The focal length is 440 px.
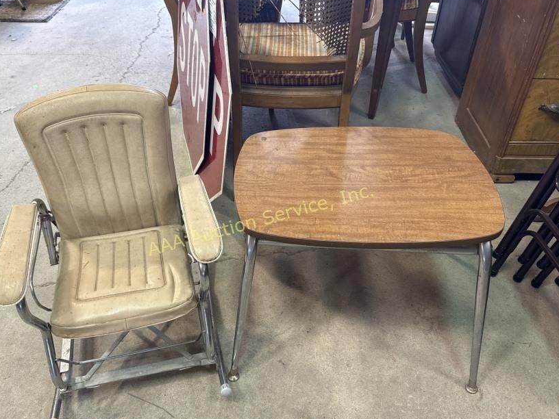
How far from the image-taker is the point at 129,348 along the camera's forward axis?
4.40ft

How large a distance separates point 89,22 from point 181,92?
1971 millimetres

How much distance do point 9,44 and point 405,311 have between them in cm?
319

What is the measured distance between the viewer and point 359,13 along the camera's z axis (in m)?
1.47

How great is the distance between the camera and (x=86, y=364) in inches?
51.1

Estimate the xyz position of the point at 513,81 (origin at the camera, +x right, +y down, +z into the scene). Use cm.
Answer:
(91, -50, 177)

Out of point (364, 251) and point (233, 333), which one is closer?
point (233, 333)

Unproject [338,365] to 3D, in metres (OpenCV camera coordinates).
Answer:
(0.18, 0.47, 1.32)

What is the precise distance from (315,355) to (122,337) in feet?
1.93

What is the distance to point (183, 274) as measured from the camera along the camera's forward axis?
3.66 feet

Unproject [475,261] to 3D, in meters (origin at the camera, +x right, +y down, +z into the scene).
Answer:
(0.72, 0.19, 1.65)

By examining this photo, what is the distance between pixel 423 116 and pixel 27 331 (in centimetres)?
211

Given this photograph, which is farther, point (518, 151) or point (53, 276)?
point (518, 151)

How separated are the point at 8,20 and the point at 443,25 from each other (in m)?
3.19

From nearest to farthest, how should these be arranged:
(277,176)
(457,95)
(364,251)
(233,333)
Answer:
1. (277,176)
2. (233,333)
3. (364,251)
4. (457,95)

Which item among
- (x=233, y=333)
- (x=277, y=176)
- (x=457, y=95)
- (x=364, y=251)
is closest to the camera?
(x=277, y=176)

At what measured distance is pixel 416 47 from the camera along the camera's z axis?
8.32 ft

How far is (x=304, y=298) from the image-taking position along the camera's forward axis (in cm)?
151

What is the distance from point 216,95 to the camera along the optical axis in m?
1.42

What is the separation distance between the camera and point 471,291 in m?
1.55

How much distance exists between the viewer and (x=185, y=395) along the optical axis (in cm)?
123

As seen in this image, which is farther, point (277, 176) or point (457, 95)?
point (457, 95)
